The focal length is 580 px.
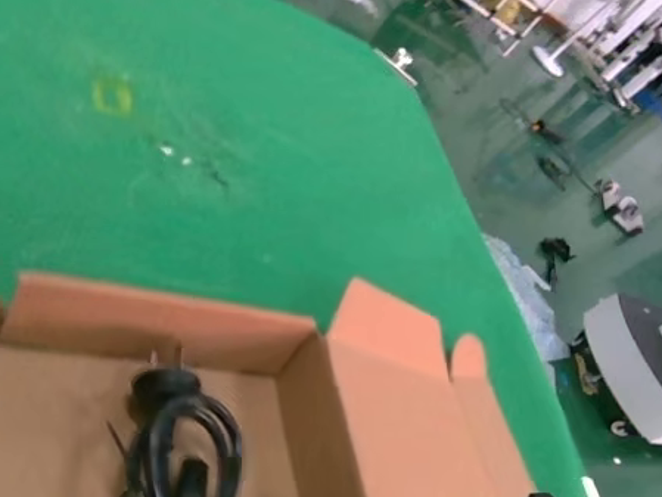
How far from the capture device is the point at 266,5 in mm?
715

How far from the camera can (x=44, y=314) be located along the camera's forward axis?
27.8 cm

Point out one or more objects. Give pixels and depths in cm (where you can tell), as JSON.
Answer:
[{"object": "box floor", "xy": [25, 431], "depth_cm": 26.9}, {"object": "cable", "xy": [179, 462]}]

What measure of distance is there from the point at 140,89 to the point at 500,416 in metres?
0.413

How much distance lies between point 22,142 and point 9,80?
0.192 ft

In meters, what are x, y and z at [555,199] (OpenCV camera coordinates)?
(1.247, -0.269, 3.324)

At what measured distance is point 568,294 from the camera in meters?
2.689

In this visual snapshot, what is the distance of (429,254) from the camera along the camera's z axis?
23.39 inches

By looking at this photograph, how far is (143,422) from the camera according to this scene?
309mm

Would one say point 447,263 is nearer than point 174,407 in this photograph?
No

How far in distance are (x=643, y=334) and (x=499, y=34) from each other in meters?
3.343

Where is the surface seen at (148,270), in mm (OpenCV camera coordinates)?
(-121, 15, 375)

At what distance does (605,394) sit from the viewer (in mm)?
2193

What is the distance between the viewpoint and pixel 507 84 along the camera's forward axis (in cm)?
413.0

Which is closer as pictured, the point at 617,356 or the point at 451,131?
the point at 617,356

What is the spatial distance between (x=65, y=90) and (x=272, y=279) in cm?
21.2

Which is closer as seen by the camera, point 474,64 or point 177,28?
point 177,28

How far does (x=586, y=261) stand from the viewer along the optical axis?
302.4 cm
